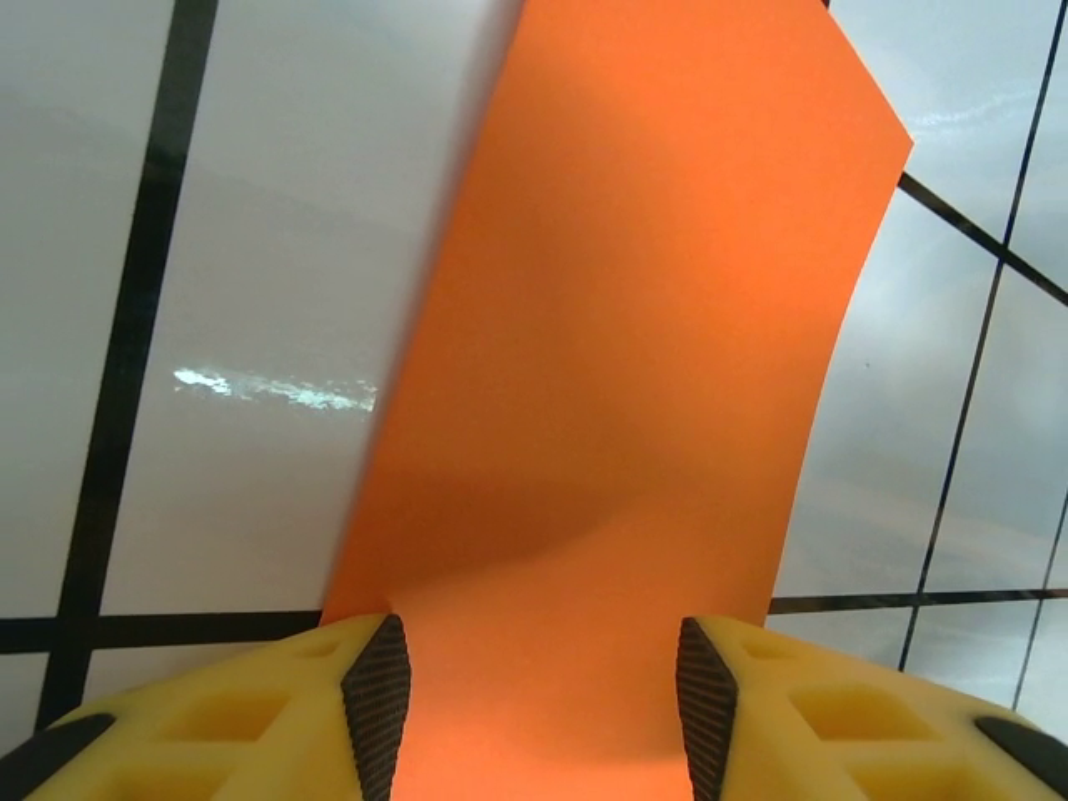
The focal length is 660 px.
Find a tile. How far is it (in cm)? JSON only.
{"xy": [865, 501], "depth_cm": 16.2}
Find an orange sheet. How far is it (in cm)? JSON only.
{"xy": [688, 162], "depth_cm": 10.9}
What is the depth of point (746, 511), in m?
0.133
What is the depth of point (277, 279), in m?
0.079
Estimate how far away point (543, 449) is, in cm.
10.2
